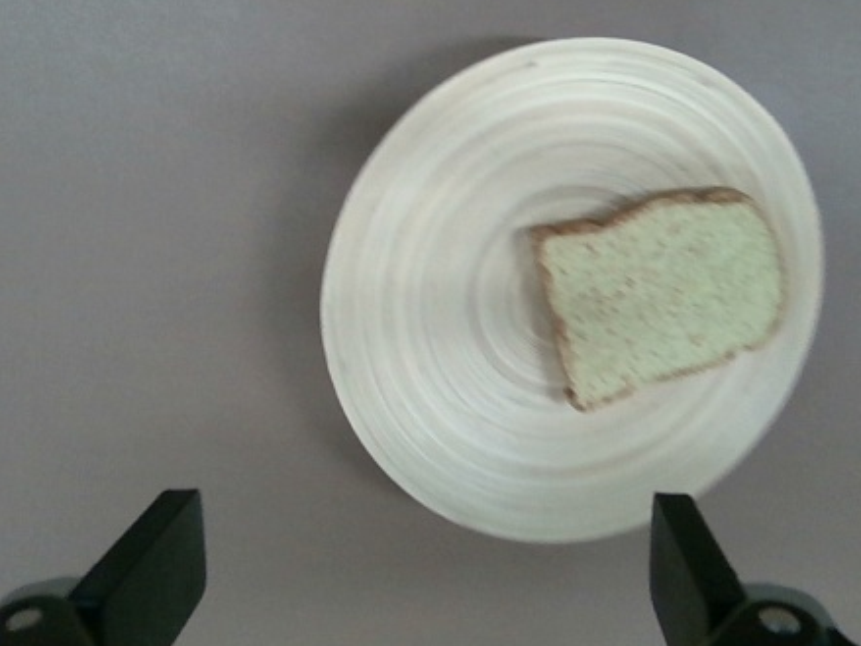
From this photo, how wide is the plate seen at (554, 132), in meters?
About 0.302 m.

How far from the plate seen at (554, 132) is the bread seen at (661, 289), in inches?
Estimated: 4.5 in.

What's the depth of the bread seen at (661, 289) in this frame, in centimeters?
Close to 45.7 cm.

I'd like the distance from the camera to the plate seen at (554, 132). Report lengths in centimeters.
That's 43.4 cm.

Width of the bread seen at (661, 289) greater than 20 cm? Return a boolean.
False

